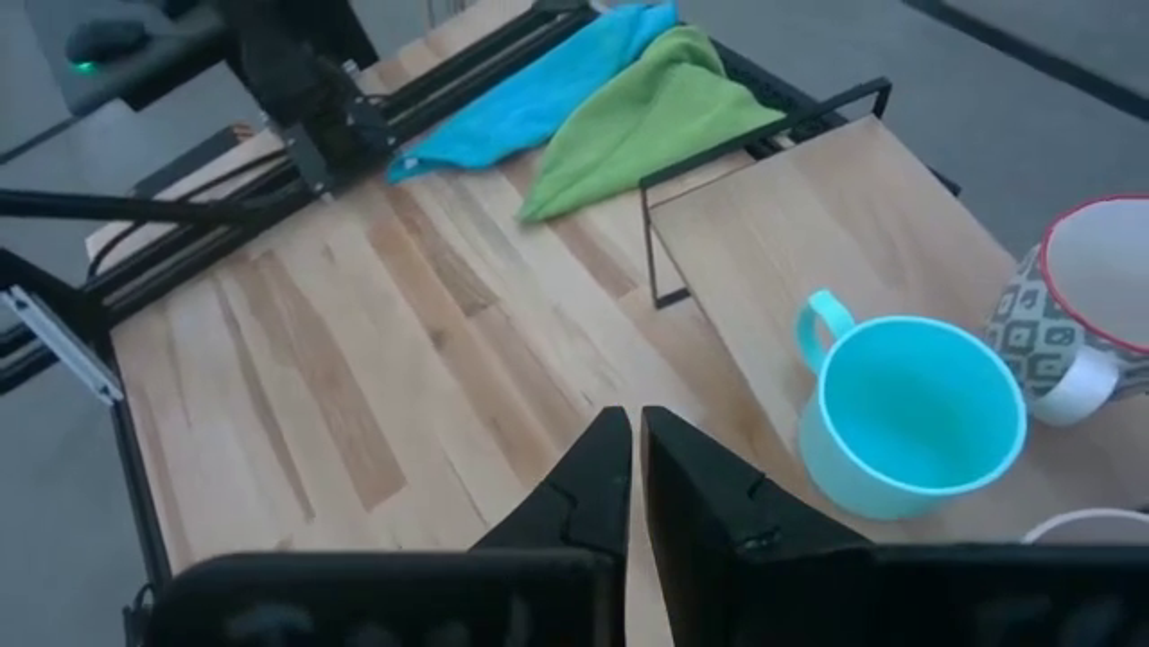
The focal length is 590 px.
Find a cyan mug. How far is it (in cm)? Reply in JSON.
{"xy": [907, 417], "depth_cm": 31.8}
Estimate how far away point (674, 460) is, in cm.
8.1
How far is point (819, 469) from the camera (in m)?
0.312
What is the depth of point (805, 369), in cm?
37.5
